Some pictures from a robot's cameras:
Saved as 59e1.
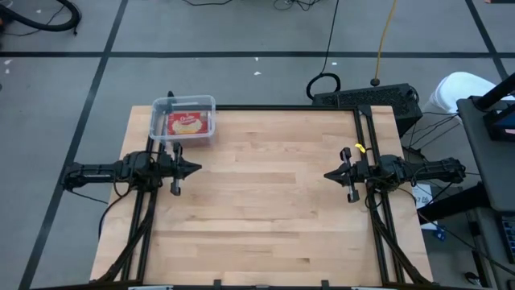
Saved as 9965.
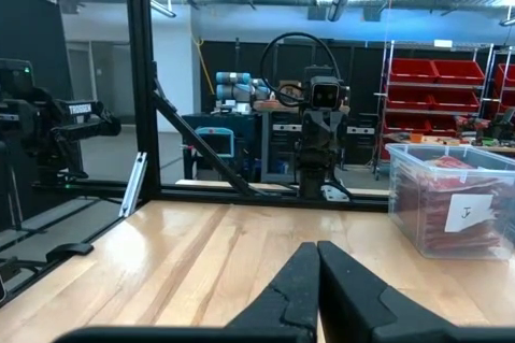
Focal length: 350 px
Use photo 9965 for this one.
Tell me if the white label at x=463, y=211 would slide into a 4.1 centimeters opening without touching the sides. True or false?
false
